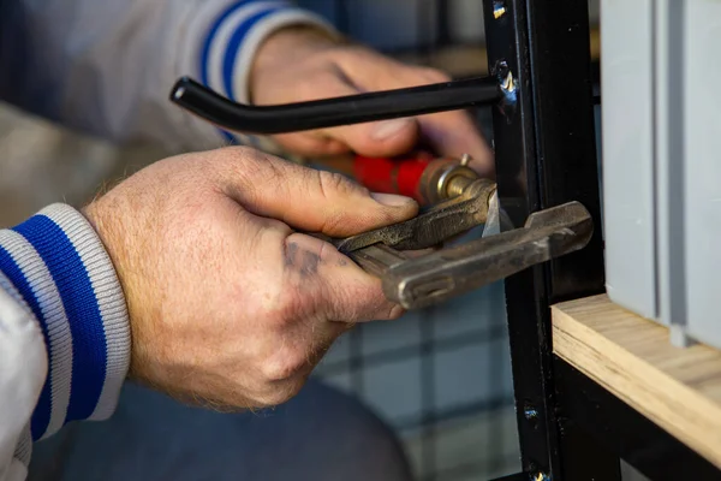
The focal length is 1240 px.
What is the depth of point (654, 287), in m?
0.452
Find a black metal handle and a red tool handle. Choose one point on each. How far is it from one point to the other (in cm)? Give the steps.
Black metal handle: pixel (332, 106), depth ≈ 47.1 cm
Red tool handle: pixel (393, 173), depth ≈ 60.3 cm
Offset across the image ≈ 3.3 cm
Depth offset = 60.3 − 47.1 = 13.2 cm
Distance = √(offset across the image² + depth offset²) = √(3.3² + 13.2²) = 13.6 cm
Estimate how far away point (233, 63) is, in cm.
78.0
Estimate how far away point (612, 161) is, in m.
0.465
